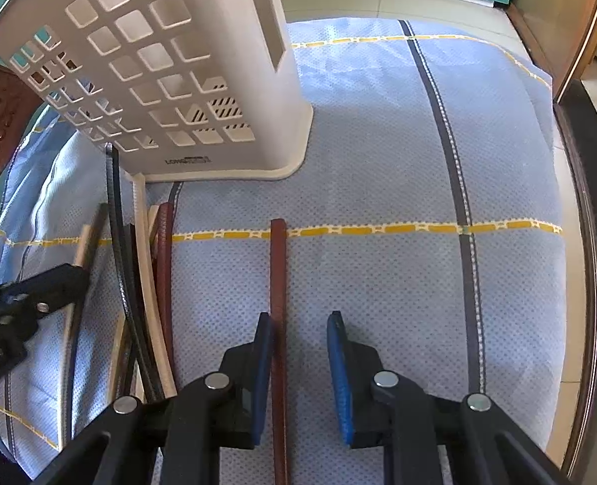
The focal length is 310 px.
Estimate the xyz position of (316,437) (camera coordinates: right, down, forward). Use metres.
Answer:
(0.008, 0.085, 0.115)

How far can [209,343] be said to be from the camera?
14.2 cm

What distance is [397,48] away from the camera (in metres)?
0.187

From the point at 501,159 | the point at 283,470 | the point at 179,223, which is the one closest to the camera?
the point at 283,470

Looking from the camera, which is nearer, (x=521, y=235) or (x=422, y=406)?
(x=422, y=406)

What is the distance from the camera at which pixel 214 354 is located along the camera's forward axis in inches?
5.50

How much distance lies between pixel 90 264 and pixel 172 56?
147 mm

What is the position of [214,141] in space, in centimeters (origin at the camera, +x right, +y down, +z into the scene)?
(-4.4, -5.2, 15.0)

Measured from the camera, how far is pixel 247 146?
0.151 metres

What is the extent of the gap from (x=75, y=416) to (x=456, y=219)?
0.849 feet

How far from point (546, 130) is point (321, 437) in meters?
0.244

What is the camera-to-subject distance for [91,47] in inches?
3.40

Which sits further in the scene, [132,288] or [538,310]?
[132,288]

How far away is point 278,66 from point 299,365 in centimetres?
13.9

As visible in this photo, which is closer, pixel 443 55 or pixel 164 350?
pixel 164 350

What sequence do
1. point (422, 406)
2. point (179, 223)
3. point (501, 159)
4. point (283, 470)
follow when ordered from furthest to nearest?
point (179, 223)
point (501, 159)
point (283, 470)
point (422, 406)

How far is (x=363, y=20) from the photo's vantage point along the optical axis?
205 mm

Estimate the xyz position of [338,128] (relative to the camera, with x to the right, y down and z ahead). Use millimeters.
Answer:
(24, -67, 173)

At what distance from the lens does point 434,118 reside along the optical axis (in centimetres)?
16.0

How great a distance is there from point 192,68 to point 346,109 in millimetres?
105

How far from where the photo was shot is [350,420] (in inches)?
2.67

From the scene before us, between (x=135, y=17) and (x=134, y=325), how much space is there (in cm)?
14.2

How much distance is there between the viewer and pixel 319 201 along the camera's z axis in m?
0.158
